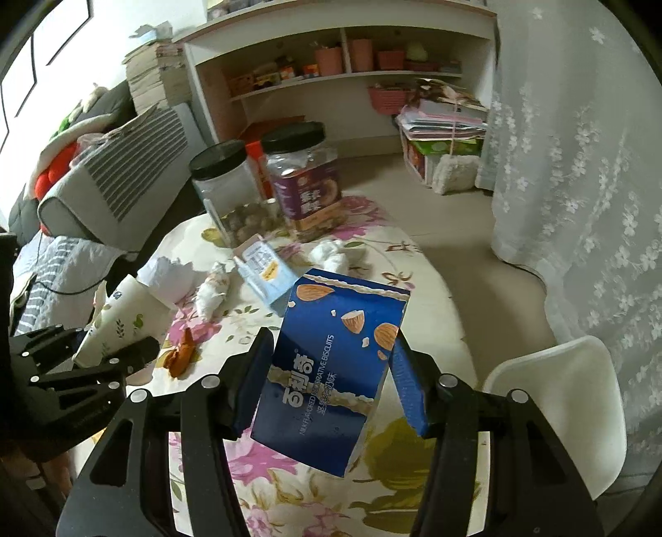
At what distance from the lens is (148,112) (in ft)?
1.952

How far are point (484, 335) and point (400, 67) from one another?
101.1 cm

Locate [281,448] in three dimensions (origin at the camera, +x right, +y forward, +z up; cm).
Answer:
(-2.5, 10.2, -8.9)

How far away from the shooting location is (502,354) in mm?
459

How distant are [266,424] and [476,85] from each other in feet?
3.753

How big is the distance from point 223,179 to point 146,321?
246mm

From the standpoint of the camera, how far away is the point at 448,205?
0.841 metres

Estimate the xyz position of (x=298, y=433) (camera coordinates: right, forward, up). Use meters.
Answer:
(-0.016, 0.103, -0.079)

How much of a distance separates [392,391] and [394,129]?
4.040 ft

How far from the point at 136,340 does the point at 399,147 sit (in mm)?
1321

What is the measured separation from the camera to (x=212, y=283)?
12.91 inches

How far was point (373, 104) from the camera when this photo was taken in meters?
0.969

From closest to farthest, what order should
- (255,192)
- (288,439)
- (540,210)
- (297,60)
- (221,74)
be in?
(288,439), (255,192), (540,210), (221,74), (297,60)

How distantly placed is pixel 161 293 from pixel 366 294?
341mm

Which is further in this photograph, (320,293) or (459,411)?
(320,293)

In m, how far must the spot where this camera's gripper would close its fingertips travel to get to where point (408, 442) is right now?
0.159

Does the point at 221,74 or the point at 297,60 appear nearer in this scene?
the point at 221,74

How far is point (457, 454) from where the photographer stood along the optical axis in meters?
0.043

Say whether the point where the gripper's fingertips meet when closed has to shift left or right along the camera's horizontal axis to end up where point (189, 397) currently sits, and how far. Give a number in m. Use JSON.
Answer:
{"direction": "left", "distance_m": 0.045}

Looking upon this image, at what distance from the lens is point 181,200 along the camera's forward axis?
822mm

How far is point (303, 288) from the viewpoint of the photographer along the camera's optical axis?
124mm

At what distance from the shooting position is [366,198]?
0.471 metres

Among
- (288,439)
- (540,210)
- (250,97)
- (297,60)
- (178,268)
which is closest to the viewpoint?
(288,439)

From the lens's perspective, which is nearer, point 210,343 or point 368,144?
point 210,343

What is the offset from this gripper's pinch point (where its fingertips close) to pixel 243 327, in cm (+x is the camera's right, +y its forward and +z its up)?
(-11.4, 18.3, -3.8)

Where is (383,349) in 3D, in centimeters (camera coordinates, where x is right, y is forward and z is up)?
(2.3, 10.6, -3.5)

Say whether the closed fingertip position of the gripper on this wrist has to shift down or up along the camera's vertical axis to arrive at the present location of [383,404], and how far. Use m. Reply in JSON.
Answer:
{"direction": "down", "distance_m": 0.097}
